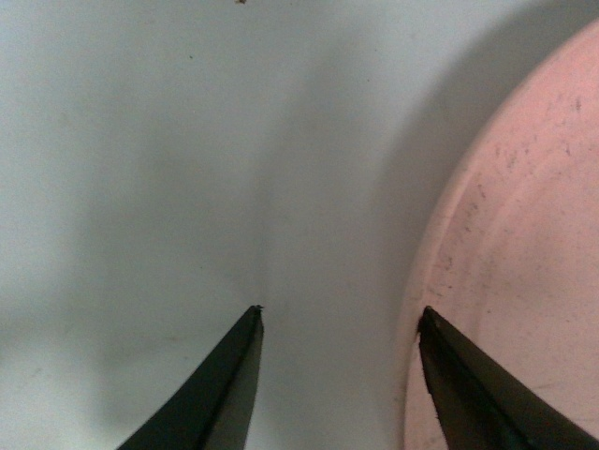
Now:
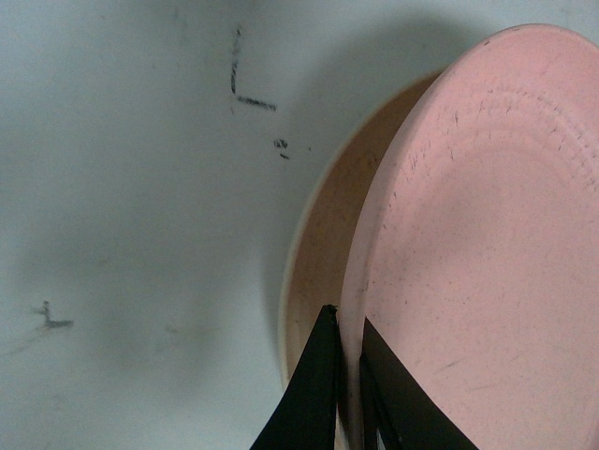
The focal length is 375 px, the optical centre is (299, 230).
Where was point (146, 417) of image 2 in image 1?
out of view
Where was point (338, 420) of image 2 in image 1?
on the gripper
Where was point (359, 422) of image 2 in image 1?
on the gripper
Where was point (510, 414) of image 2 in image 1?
out of view
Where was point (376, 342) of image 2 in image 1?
on the gripper
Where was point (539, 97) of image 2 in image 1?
out of view
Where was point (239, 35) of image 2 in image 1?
out of view
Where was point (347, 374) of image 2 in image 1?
on the gripper
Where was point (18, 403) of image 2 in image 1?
out of view
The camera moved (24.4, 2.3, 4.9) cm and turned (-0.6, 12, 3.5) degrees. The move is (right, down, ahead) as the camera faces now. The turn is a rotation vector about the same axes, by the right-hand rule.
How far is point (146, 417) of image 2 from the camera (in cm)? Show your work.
Match in image 1: out of view, so can't triangulate
Depth by eye: about 13.3 cm
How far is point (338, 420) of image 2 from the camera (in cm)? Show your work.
Match in image 1: it moves with the camera, so can't triangulate
Depth by eye: about 8.2 cm
